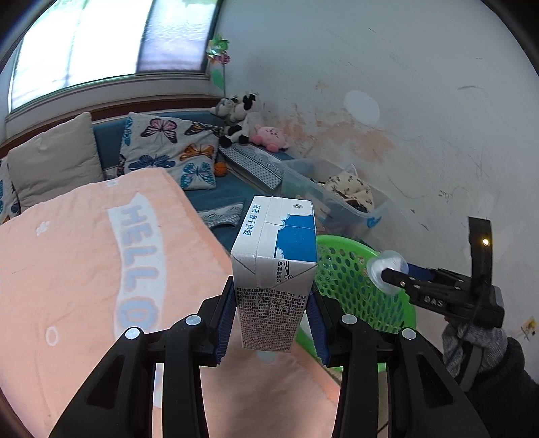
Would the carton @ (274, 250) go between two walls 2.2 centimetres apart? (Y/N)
N.
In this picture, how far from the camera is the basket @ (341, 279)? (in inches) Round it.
Around 18 inches.
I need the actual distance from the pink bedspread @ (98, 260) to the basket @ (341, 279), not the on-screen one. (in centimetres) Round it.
Around 48 centimetres.
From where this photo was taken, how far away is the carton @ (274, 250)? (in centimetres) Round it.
Around 9 centimetres.
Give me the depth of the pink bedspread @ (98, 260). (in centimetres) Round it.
Around 24 centimetres.
